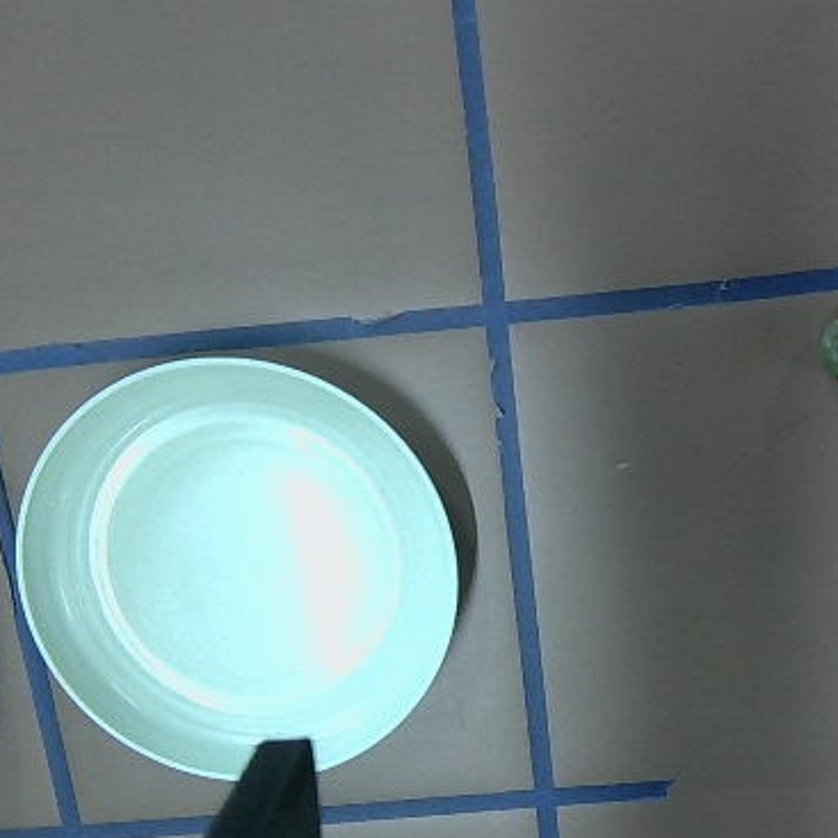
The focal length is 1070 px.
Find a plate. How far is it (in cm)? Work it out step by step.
Position in the image: (238, 565)
Edge pixels: (17, 569), (457, 569)
Size in pixels = 457 - 17 = 440 px
Real size: about 19.8 cm
Distance from the camera = focal length * real size / size in pixels = 1070 * 19.8 / 440 = 48.1 cm
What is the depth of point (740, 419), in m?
0.479
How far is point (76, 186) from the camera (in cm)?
46.1
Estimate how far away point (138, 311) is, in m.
0.473
